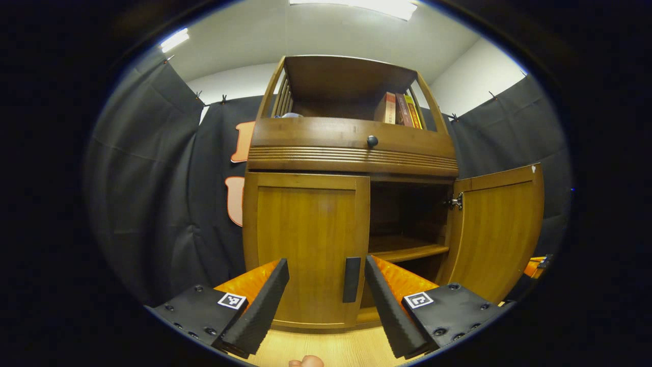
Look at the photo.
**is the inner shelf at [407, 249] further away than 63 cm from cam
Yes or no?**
no

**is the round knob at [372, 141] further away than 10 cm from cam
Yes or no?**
yes

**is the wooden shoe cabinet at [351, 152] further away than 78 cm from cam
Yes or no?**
no

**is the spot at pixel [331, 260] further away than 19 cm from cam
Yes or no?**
yes

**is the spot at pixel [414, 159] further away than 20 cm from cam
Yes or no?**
yes

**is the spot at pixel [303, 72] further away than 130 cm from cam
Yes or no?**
no

